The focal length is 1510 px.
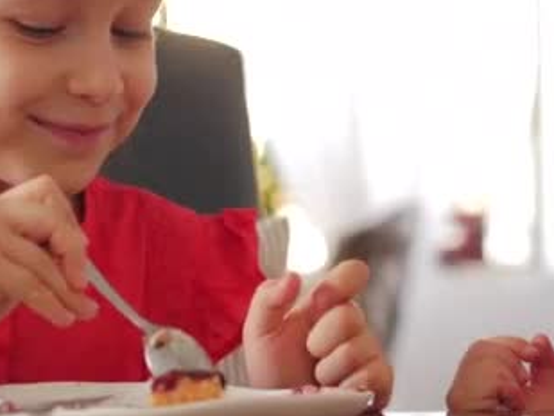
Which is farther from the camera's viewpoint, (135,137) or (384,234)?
(384,234)

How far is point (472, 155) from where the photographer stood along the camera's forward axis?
322cm

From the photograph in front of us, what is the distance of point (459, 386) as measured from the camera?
1.17 meters

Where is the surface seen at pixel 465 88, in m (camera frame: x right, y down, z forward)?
(0.40, -0.25, 3.22)

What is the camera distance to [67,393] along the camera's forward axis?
0.99 meters

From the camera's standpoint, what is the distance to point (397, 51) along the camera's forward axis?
323 centimetres

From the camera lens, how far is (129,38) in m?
1.15

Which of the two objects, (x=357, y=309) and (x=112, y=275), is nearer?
(x=357, y=309)

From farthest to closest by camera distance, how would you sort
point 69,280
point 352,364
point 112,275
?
point 112,275, point 352,364, point 69,280

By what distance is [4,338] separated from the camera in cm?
125

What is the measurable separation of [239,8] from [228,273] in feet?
6.09

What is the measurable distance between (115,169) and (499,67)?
1655 mm

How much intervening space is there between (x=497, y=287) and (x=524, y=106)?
387mm

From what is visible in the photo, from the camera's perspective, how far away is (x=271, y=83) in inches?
126

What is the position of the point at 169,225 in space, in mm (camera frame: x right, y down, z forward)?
(-101, 16, 1409)

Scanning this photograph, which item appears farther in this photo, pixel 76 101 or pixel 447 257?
pixel 447 257

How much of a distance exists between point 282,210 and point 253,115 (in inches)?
8.3

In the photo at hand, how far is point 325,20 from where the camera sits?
322cm

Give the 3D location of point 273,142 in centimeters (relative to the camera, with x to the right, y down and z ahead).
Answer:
(-1, -14, 321)

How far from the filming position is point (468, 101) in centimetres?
322

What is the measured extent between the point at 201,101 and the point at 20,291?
0.93 meters

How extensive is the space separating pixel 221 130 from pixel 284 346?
0.70 m

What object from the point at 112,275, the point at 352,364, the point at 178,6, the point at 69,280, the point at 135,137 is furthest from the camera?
the point at 178,6
